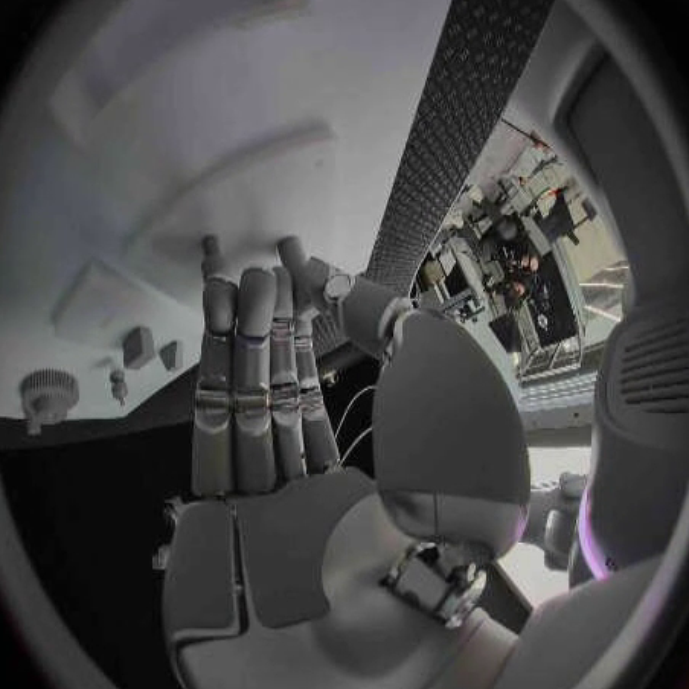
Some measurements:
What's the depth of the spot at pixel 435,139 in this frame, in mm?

108 mm or so.

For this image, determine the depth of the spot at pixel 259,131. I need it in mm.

Around 62 mm.

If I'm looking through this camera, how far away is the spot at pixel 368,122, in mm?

Maybe 80 mm.

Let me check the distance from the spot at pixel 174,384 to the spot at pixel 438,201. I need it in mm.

Somewhere around 369 mm.

